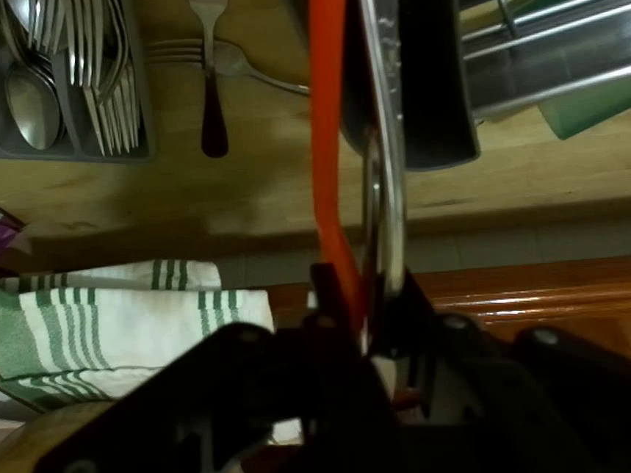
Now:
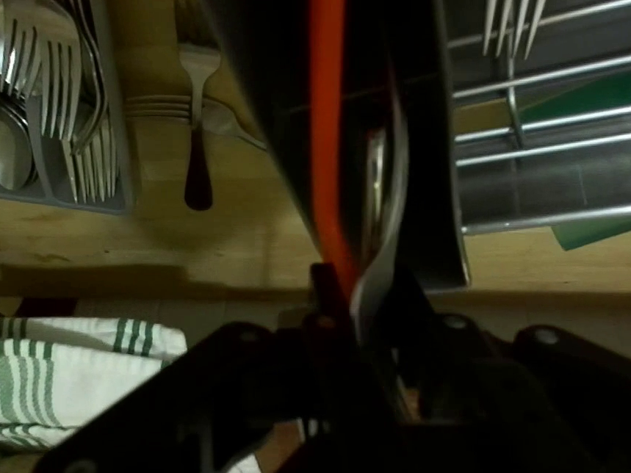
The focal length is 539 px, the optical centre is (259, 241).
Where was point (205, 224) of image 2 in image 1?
[222, 171]
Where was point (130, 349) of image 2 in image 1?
[167, 286]
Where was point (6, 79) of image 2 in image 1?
[34, 36]
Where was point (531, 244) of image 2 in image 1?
[531, 157]
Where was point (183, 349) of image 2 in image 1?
[216, 283]
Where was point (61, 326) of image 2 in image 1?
[99, 275]
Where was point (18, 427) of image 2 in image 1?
[69, 374]
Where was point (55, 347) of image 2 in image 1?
[97, 291]
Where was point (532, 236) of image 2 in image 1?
[531, 147]
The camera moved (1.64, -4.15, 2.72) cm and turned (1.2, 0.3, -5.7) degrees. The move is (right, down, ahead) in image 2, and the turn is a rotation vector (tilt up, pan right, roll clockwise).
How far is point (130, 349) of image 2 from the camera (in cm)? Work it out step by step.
In image 1: (167, 286)
Lens distortion: small
Corrected for the turn = (167, 286) rotated by (-1.2, -0.3, 5.7) degrees = (159, 288)
Disparity in y = 288 − 349 = -61 px
Pixels from centre = 288 − 241 = 47 px
Depth = (focal length × move down − pixels from centre × move ahead) / disparity = (539 × (-4.15) − 47 × 2.72) / (-61) = (-2236.85 − 127.84) / (-61) = -2364.69 / (-61) = 38.8 cm
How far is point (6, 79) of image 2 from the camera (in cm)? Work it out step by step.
In image 1: (34, 36)
Lens distortion: small
Corrected for the turn = (34, 36) rotated by (-1.2, -0.3, 5.7) degrees = (53, 27)
Disparity in y = 27 − 79 = -52 px
Pixels from centre = 27 − 241 = -214 px
Depth = (focal length × move down − pixels from centre × move ahead) / disparity = (539 × (-4.15) − (-214) × 2.72) / (-52) = (-2236.85 − (-582.08)) / (-52) = -1654.77 / (-52) = 31.8 cm
